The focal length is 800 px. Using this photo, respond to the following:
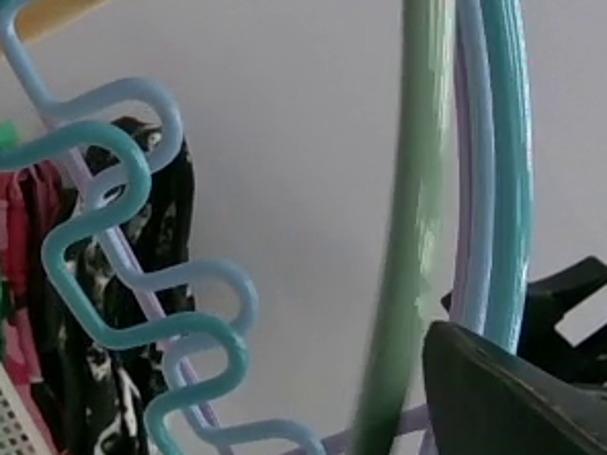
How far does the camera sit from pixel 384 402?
13.7cm

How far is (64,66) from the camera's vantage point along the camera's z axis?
0.80 meters

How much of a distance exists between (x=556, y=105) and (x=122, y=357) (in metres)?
0.45

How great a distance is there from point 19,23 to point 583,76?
2.102 feet

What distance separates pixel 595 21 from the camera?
2.446 ft

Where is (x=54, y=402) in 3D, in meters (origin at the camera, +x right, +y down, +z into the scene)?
(-0.194, 0.137, 0.602)

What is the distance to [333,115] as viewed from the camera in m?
0.79

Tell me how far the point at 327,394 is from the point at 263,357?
0.08 m

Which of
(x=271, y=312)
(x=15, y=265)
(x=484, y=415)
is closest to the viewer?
(x=484, y=415)

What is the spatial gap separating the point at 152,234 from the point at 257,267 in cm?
20.6

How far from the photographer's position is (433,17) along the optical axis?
0.13 metres

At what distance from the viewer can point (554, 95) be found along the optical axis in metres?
0.76

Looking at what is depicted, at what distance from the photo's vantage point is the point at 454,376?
0.14m

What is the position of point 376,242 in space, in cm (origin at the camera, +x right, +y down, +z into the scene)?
(6.9, 1.6, 81.4)

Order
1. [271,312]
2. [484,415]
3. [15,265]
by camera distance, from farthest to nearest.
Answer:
[271,312]
[15,265]
[484,415]

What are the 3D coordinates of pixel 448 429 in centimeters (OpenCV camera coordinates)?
(2.4, 3.5, 14.1)

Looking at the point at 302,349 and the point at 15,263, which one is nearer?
the point at 15,263

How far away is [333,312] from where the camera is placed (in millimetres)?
836

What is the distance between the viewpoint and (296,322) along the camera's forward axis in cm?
84.3

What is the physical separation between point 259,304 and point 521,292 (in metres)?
0.67

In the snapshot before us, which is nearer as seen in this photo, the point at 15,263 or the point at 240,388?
the point at 15,263

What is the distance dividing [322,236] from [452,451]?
2.226ft

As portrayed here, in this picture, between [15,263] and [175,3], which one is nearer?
[15,263]
